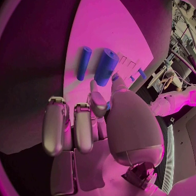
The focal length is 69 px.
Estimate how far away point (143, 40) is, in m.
0.155
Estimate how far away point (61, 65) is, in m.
0.091
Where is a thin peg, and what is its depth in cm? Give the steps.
Location: (84, 63)
Edges: (78, 79), (88, 47)
Apparent span = sqrt((88 - 78)^2 + (79 - 47)^2) = 34 px
Actual span: about 4.9 cm
Distance from the camera = focal length * actual span / apparent span = 69 * 4.9 / 34 = 9.9 cm
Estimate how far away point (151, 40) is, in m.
0.179
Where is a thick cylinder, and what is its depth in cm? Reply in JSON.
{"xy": [106, 66], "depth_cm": 11.4}
